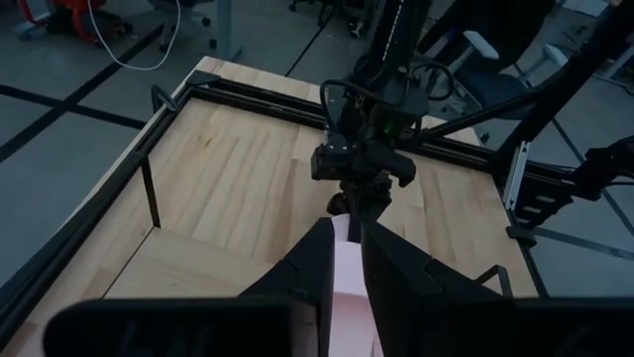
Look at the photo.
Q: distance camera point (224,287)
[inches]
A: ~15.6in.
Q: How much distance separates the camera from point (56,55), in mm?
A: ~2153mm.
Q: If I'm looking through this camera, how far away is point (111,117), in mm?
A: ~1876mm.
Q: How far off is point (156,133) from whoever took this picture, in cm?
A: ~60.3cm.
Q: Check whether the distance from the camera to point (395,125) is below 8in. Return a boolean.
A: False
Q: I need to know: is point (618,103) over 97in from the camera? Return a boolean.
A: True
